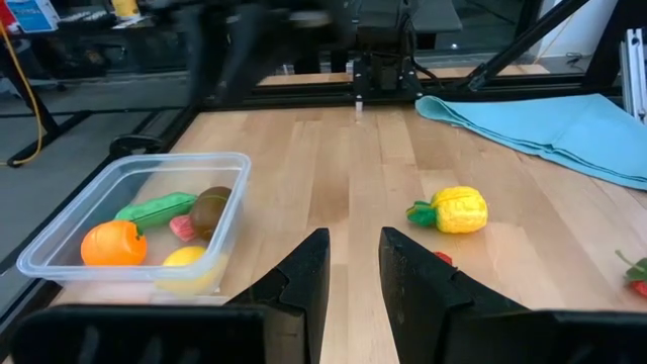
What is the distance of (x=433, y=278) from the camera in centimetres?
7.0

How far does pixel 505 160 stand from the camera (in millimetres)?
443

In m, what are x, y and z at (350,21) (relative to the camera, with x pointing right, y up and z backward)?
(0.018, 0.126, -0.252)

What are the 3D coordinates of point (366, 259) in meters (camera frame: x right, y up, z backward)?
(0.040, -0.074, -0.328)

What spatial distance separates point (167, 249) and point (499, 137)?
18.32 inches

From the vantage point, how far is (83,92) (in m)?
3.03

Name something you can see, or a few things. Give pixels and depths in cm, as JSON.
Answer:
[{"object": "yellow corn", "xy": [457, 208], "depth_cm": 32.8}]

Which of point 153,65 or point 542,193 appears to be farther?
point 153,65

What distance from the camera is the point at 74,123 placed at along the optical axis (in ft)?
8.20

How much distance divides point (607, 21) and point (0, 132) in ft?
11.49

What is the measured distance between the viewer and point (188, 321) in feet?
0.11

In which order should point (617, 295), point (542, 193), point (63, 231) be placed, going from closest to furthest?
point (617, 295), point (63, 231), point (542, 193)

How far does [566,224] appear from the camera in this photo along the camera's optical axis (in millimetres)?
345

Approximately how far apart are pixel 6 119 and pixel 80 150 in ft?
3.64

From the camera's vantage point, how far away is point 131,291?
29.5 cm

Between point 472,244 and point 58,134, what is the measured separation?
2943 millimetres

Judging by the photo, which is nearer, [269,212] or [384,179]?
[269,212]

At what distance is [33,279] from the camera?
312 mm
